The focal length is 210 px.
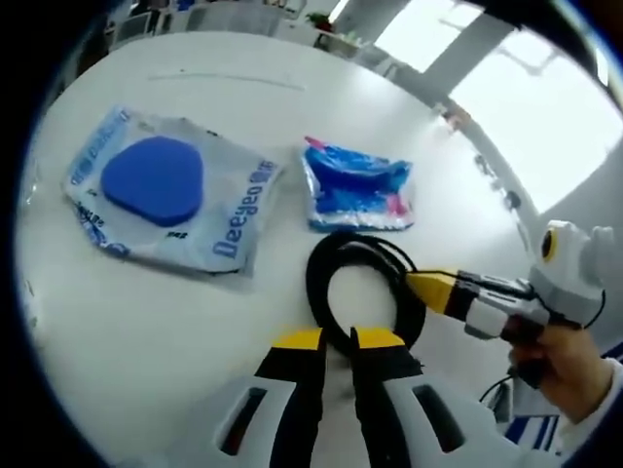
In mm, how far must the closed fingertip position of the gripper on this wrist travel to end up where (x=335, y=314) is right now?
18

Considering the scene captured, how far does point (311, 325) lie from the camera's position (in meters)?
0.130

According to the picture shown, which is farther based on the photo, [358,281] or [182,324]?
[358,281]

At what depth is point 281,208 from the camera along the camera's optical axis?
16.2 cm

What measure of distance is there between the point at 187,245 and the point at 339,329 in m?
0.111

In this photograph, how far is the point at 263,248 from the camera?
0.459ft

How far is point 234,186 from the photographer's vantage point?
0.451 feet

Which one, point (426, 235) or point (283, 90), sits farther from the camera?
point (283, 90)

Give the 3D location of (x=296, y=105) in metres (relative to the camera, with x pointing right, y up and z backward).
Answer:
(-0.051, 0.194, -0.252)

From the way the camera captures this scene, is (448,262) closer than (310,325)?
No

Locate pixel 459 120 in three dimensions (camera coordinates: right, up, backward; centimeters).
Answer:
(69.4, 64.4, -82.0)

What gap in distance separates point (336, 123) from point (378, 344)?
290 millimetres

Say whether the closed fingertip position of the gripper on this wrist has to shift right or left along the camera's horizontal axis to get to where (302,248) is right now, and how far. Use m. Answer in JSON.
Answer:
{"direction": "left", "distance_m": 0.019}

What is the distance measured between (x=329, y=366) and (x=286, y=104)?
307mm

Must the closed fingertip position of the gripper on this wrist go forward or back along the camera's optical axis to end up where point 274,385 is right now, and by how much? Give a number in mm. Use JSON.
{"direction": "back", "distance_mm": 65}

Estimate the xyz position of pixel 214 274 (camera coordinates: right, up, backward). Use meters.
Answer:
(-0.068, -0.020, -0.106)

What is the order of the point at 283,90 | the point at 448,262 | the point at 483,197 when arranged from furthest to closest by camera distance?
the point at 483,197 > the point at 283,90 > the point at 448,262

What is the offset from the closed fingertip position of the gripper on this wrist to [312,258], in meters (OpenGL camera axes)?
(-0.011, 0.037, -0.024)

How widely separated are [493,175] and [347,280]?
1.302 metres

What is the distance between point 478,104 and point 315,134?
249.7 centimetres

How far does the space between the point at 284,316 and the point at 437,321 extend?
156 mm

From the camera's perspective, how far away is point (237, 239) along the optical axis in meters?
0.114

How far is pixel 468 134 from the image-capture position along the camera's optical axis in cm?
167.5

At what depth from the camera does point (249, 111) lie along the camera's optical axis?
0.203 metres

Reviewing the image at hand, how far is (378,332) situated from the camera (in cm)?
9.4

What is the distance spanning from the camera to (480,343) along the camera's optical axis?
7.99 inches

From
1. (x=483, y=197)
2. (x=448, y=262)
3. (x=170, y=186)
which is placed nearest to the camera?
(x=170, y=186)
